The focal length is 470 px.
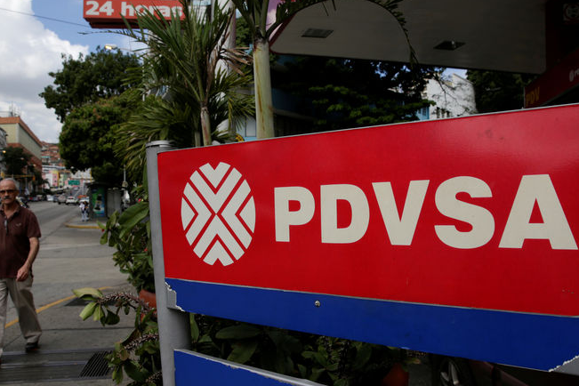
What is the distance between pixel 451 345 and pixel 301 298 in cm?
42

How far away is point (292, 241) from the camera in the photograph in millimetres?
1354

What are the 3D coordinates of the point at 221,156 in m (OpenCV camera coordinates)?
(-0.22, -0.12, 1.52)

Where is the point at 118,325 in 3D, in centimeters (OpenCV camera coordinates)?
(-212, 165, 574)

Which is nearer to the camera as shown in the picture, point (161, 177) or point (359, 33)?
point (161, 177)

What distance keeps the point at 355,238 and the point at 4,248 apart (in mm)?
4546

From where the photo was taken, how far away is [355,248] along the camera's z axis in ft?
4.09

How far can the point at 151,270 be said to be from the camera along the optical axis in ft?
12.1

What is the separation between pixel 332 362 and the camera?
234cm

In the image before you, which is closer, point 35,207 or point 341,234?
point 341,234

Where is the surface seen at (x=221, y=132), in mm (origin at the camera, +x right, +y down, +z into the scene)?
(-624, -562, 4285)

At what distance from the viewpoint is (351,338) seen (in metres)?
1.27

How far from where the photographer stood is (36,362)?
4.54 m

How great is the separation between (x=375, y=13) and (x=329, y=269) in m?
5.30

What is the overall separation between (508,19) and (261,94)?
18.5 ft

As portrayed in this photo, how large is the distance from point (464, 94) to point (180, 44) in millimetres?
32000

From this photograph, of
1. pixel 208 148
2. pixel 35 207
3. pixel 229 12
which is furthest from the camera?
pixel 35 207

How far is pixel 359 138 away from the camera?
1.25 metres

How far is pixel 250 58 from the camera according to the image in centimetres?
370

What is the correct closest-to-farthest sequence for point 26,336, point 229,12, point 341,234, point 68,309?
point 341,234 < point 229,12 < point 26,336 < point 68,309

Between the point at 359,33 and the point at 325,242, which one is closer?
the point at 325,242

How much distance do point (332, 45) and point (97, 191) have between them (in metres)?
27.1

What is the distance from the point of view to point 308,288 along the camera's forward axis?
133 cm
